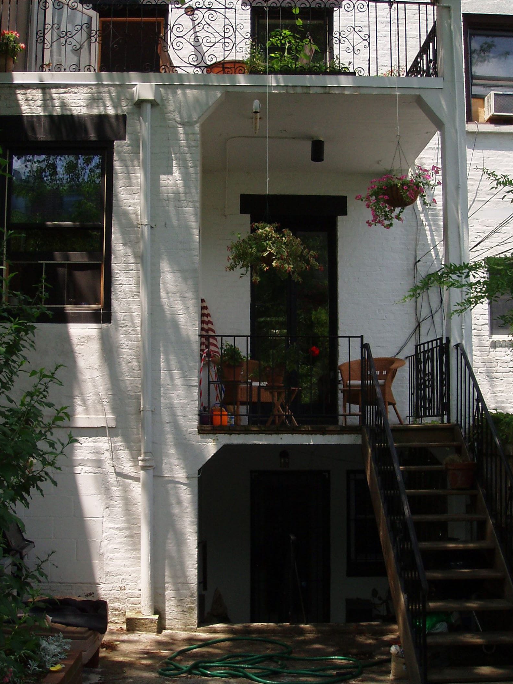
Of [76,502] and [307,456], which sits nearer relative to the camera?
[76,502]

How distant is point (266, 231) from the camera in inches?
323

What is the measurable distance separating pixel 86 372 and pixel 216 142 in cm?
344

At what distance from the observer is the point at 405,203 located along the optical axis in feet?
28.4

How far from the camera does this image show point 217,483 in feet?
34.7

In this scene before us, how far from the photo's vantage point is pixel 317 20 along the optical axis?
10699 millimetres

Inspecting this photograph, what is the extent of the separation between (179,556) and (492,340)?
16.7ft

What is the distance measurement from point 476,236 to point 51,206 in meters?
5.61

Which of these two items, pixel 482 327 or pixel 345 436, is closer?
pixel 345 436

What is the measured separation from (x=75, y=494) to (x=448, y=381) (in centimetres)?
415

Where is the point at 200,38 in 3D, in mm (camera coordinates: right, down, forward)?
(-749, -4029, 10214)

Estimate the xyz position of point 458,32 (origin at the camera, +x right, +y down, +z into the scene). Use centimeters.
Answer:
(230, -352, 876)

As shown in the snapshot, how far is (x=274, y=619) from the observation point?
10327 millimetres

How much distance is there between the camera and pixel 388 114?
886 centimetres

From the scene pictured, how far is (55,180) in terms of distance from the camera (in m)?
8.51

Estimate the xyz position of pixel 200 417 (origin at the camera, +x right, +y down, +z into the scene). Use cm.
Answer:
(-64, 86, 875)

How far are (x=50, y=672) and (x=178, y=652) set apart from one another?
2.15 metres

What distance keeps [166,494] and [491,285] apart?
3900 millimetres

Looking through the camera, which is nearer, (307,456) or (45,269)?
(45,269)

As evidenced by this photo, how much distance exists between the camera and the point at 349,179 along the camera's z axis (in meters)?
10.5

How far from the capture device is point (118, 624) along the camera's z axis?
7.73m
